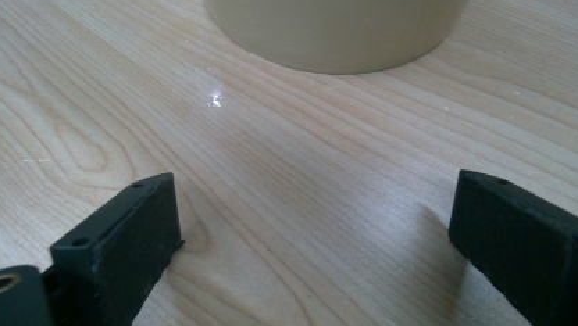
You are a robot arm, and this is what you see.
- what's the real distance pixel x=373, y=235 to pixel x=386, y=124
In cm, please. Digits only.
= 4.5
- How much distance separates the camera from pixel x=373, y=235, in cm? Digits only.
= 9.8
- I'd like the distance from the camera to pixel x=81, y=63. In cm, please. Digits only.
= 13.3
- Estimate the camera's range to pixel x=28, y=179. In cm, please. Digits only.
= 10.7
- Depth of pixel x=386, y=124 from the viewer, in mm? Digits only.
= 118
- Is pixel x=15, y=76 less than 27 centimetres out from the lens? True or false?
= true
